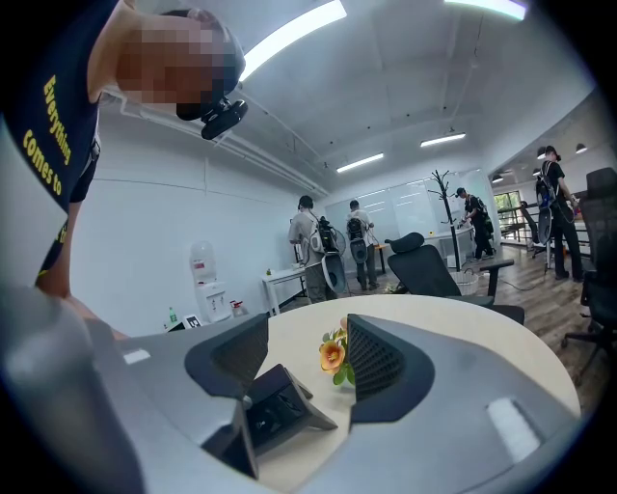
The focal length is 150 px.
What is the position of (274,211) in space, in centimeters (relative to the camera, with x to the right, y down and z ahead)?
(-71.9, -70.2, 303.6)

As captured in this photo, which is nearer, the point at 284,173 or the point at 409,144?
the point at 284,173

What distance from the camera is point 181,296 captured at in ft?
4.393

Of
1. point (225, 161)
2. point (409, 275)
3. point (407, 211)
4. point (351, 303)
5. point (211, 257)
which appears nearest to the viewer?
point (351, 303)

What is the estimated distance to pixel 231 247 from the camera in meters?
2.060

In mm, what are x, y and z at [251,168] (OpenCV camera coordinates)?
(-1132, -1523, 2612)

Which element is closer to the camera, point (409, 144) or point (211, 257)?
point (211, 257)

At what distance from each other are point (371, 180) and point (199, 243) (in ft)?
15.111

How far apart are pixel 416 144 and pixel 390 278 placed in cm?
405.6

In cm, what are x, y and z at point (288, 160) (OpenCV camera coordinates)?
(-48.8, -214.9, 341.4)

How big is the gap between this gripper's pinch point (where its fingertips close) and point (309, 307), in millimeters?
698

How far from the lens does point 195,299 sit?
4.819ft

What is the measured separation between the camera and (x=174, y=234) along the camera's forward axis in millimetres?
1392

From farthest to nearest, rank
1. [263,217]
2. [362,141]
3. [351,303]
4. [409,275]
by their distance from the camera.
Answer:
[362,141], [263,217], [409,275], [351,303]

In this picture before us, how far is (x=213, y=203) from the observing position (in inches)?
74.53

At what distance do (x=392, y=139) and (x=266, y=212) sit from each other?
400.3 centimetres

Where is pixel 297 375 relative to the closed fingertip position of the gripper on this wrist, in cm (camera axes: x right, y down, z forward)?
(-2.0, 28.8, 19.6)

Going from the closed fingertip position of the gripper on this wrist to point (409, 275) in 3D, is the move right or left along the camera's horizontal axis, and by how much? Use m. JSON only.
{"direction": "right", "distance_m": 0.665}

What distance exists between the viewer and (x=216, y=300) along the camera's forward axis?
1444 mm

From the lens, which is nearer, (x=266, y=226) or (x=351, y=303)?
(x=351, y=303)

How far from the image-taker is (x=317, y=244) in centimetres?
160.0

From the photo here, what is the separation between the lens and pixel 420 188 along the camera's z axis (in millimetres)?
3428

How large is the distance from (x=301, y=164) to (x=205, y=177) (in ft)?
9.223

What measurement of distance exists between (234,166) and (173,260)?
1868 millimetres

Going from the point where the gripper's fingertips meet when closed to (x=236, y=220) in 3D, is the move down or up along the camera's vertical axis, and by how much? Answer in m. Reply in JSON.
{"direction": "up", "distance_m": 0.444}

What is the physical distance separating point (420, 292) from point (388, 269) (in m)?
3.530

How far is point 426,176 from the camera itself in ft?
10.806
